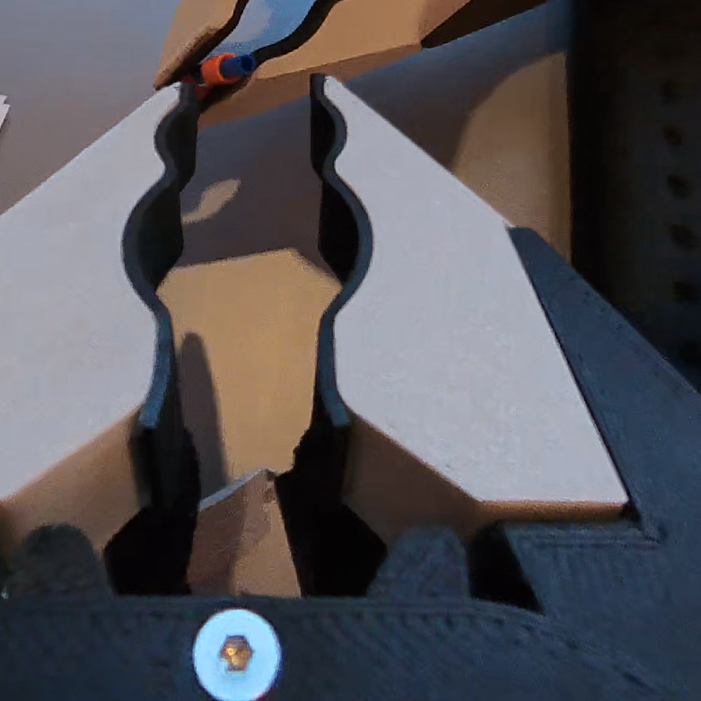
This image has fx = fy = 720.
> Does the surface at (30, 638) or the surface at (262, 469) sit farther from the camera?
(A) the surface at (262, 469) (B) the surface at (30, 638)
(A) the surface at (262, 469)
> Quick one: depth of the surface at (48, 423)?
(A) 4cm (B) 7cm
(B) 7cm
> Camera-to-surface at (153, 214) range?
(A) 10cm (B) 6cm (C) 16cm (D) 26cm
(A) 10cm
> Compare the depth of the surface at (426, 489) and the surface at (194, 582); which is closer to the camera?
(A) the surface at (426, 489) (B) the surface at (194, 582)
(A) the surface at (426, 489)
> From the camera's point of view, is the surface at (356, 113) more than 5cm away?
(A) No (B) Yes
(B) Yes
